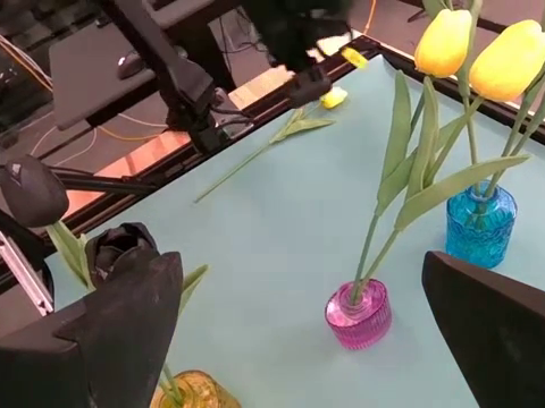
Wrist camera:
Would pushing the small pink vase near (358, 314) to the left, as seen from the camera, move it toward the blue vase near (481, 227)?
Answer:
no
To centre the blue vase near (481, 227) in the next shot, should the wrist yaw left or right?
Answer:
right
